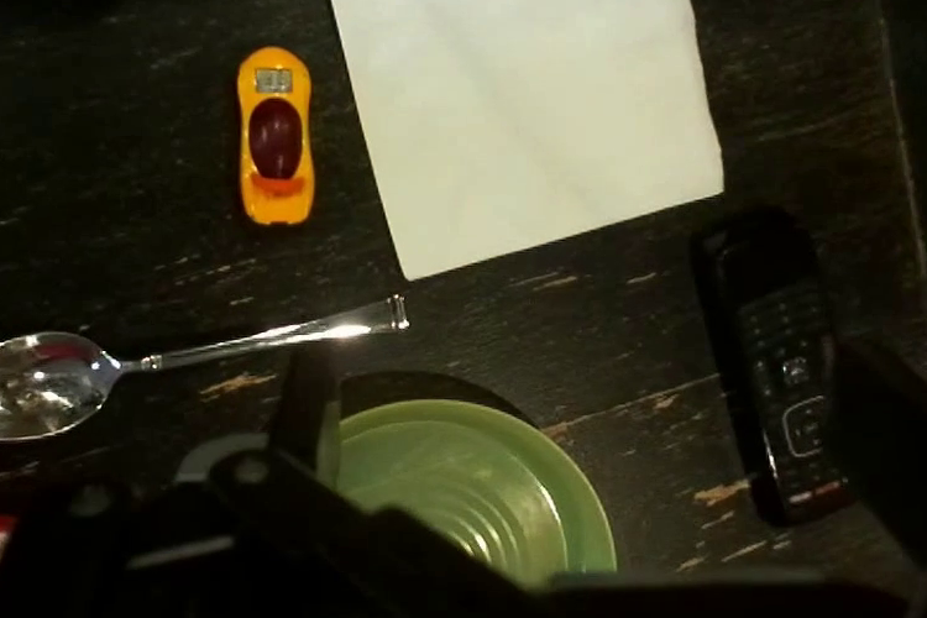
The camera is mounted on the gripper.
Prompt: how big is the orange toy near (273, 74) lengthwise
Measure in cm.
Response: 7.3

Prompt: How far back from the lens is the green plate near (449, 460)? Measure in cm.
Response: 41.8

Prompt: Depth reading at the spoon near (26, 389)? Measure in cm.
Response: 35.8

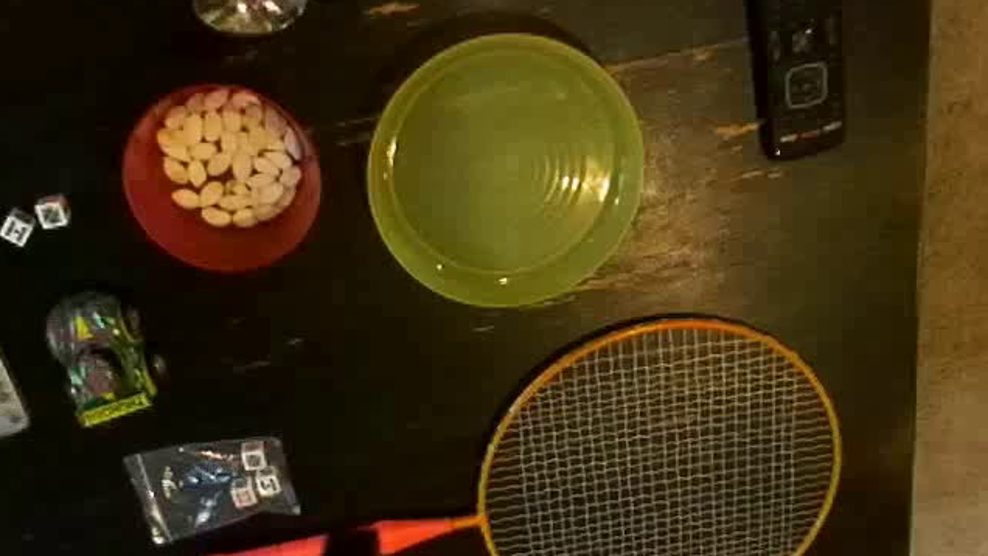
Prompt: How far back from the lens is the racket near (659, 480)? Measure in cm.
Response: 92.0

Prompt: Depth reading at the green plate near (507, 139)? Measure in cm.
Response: 76.4

